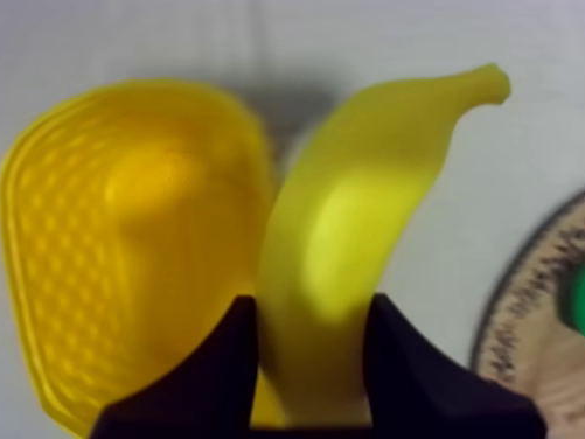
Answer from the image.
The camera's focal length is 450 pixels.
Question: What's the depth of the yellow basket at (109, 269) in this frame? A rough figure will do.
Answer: 332mm

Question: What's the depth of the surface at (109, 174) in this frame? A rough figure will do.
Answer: 327mm

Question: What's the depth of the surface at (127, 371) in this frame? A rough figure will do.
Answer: 323mm

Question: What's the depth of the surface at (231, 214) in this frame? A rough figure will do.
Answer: 327mm

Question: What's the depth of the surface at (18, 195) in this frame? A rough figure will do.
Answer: 264mm

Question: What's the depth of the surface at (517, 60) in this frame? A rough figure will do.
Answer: 299mm

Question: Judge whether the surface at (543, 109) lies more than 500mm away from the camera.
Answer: no

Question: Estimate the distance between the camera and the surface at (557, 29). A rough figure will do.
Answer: 291mm

